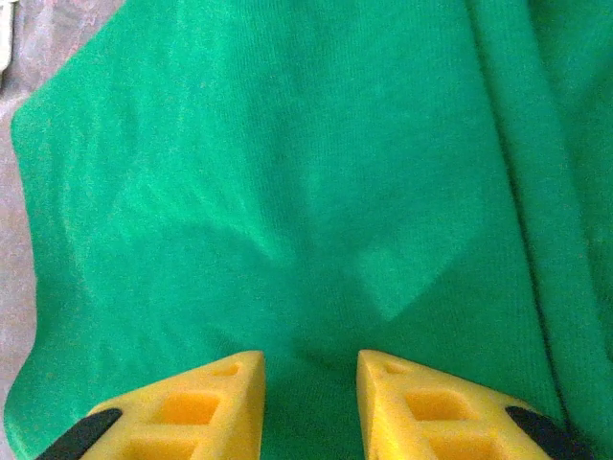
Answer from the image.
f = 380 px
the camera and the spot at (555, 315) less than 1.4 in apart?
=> no
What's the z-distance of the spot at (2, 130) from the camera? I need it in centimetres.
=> 32.0
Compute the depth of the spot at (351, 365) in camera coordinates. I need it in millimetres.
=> 97
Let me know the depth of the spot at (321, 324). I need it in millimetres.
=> 101
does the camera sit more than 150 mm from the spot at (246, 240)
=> no
